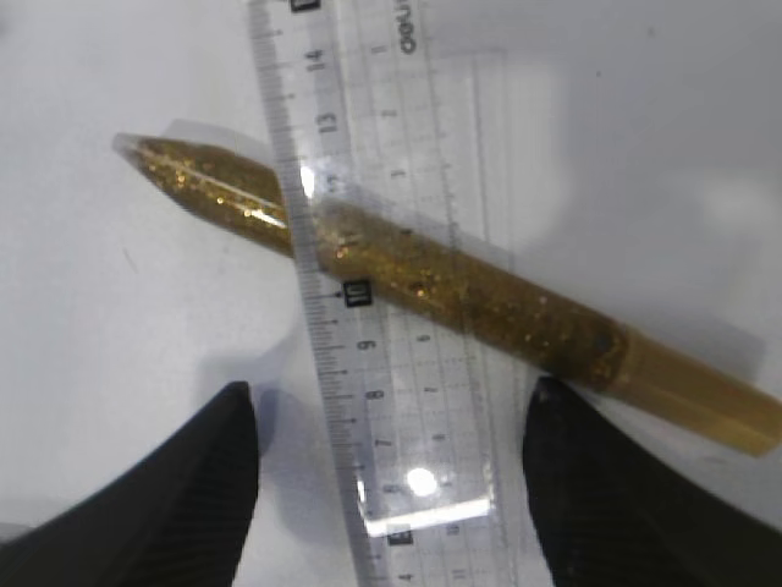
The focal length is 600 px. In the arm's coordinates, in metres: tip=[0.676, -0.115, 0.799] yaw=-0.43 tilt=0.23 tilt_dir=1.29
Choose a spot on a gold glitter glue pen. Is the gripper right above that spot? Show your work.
Gold glitter glue pen: at (416, 285)
Spot straight below the gripper: (387, 396)
Offset right in the image ≈ 0.005 m
Offset up in the image ≈ 0.025 m
Image right, in the arm's axes = (cos(yaw), sin(yaw)) = (cos(-0.43), sin(-0.43)) = (0.909, -0.417)
Image up, in the arm's axes = (-sin(yaw), cos(yaw)) = (0.417, 0.909)
Move = offset right · image right + offset up · image up = 0.005 · (0.909, -0.417) + 0.025 · (0.417, 0.909) = (0.015, 0.021) m
New position = tip + move = (0.676, -0.115) + (0.015, 0.021) = (0.691, -0.094) m
Length of the move = √(0.015² + 0.021²) = 0.026 m
Lined up (within 0.02 m)? 0.026 ≥ 0.02, so no
